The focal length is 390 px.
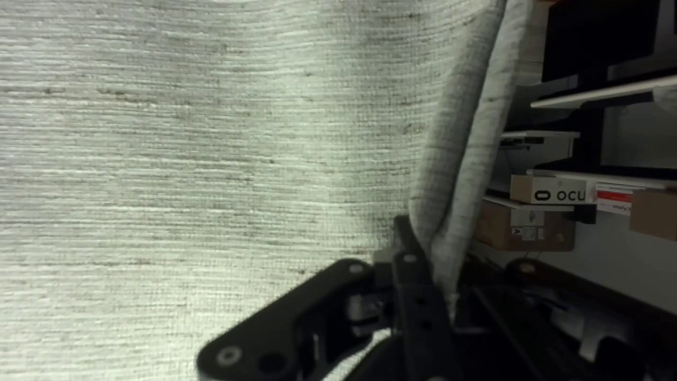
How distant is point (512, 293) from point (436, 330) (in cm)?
2.7

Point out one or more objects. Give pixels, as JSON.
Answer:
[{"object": "curtain", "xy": [222, 137]}]

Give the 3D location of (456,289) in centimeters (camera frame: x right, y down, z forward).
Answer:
(3.4, 2.9, 11.4)

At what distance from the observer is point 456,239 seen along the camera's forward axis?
13.4 centimetres

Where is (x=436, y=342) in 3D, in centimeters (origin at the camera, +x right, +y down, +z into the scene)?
(2.0, 3.2, 8.2)

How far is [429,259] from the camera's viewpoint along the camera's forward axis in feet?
0.438

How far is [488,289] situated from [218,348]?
0.069 metres

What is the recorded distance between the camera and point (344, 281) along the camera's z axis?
11.3 centimetres

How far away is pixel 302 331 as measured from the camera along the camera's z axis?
0.096m

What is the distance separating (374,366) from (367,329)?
0.037 metres

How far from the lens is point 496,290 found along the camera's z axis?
10.2 centimetres

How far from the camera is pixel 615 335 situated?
0.098 meters

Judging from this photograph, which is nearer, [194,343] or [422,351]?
[422,351]

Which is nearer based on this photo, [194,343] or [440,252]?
[440,252]

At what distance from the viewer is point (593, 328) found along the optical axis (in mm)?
104

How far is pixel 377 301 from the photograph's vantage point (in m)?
0.122

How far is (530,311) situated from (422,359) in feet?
0.115

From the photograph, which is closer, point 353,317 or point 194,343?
point 353,317
